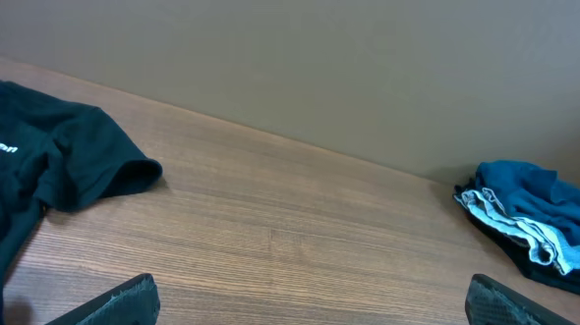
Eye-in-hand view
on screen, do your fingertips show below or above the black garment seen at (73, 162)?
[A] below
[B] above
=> A
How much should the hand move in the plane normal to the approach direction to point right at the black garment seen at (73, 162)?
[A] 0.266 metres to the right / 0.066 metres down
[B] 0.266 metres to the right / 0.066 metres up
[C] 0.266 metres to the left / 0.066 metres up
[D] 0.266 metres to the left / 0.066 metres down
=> D
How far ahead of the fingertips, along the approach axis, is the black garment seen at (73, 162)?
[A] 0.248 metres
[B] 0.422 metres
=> A
